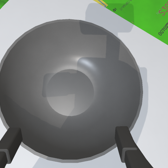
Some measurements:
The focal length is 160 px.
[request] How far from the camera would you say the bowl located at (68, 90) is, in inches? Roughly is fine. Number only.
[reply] 9
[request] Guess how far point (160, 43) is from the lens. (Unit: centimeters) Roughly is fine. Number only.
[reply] 26
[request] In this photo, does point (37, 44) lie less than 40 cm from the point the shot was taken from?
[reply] Yes.
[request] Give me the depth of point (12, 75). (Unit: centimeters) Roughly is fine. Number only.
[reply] 18
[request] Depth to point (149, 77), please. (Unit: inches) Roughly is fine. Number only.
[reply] 10
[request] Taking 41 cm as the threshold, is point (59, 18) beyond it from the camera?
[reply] No.
